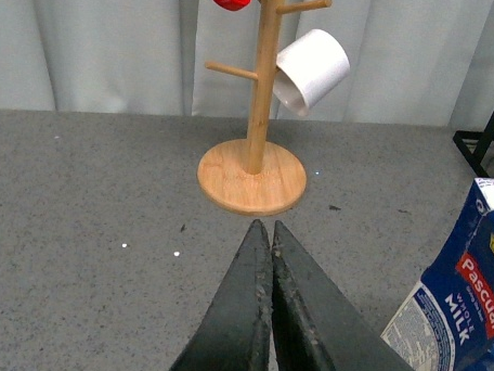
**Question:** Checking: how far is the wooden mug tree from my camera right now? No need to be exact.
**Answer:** ~516 mm

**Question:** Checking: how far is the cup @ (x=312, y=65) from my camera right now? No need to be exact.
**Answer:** ~440 mm

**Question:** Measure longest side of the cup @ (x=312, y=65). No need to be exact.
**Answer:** ~91 mm

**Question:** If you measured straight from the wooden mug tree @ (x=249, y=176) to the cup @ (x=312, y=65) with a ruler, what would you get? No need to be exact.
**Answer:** ~150 mm

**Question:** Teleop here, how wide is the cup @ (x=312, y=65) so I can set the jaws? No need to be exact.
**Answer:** ~64 mm

